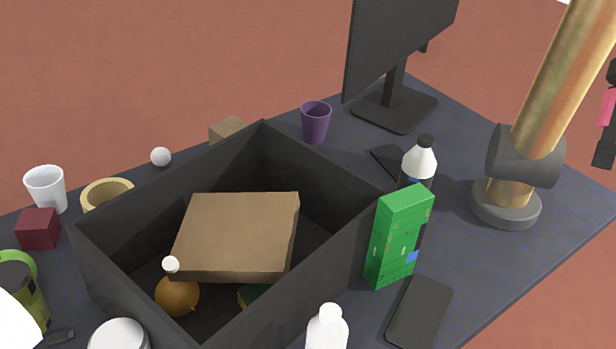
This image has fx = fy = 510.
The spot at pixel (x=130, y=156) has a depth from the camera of 261.9cm.
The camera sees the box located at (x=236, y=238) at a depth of 78.8cm.
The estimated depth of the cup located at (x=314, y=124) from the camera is 115.4cm.
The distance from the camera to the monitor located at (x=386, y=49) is 112.7cm.
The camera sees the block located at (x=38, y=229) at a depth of 87.2cm.
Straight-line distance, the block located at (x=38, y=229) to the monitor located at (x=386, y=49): 78.1cm.
